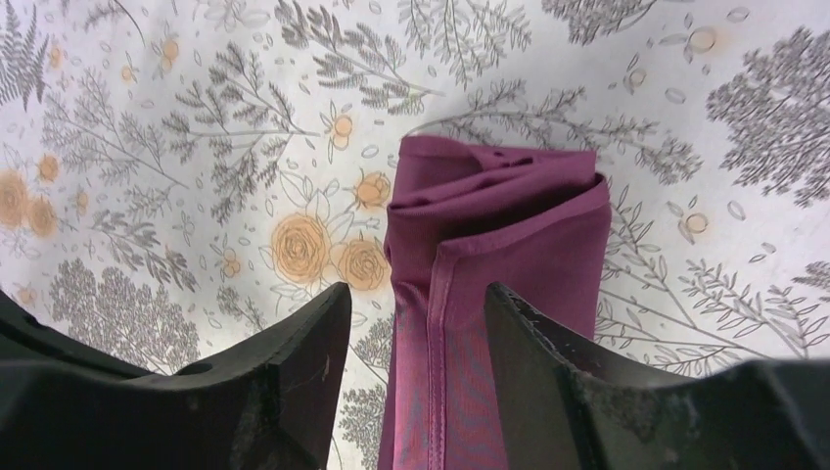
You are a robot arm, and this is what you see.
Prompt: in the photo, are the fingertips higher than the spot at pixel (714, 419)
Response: Yes.

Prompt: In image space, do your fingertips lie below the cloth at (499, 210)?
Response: Yes.

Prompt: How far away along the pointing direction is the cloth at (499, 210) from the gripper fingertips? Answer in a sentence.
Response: In the pointing direction, the distance still to close between the jaws and the cloth at (499, 210) is 39 mm.

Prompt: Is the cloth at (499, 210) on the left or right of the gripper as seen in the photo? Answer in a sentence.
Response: Measured against the claw, the cloth at (499, 210) lies right.

